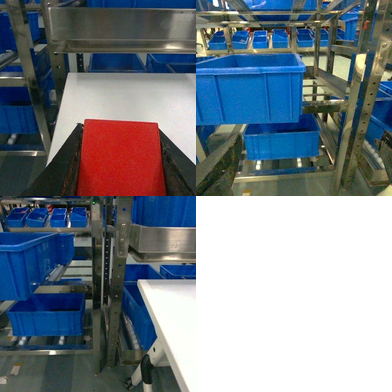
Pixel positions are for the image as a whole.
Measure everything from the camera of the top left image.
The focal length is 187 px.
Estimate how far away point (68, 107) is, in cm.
42.4
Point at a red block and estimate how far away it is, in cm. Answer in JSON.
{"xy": [119, 159], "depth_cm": 7.7}
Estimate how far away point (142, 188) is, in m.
0.07
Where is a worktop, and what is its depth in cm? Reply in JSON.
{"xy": [188, 104], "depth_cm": 43.1}
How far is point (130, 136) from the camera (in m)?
0.08
